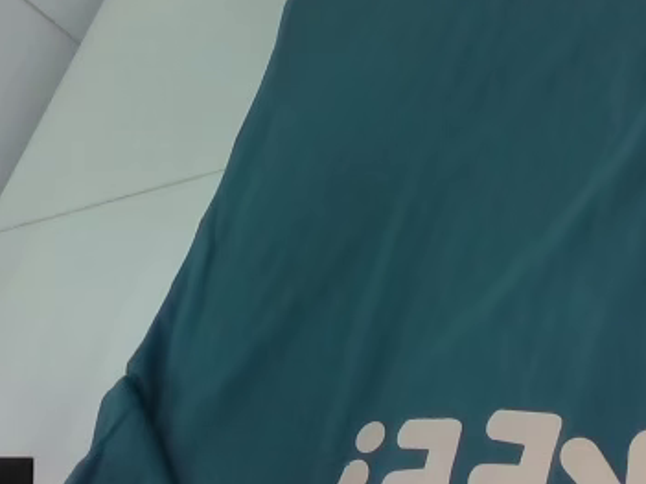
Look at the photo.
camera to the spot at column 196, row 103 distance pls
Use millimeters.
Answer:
732 millimeters.
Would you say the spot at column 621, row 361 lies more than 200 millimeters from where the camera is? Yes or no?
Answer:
Yes.
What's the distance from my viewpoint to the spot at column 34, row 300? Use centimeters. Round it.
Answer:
74 centimeters.
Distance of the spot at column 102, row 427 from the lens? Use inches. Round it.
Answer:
22 inches.
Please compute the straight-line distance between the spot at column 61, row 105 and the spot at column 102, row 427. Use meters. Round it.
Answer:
0.43 meters.
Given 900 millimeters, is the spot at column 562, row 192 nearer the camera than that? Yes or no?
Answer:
Yes.
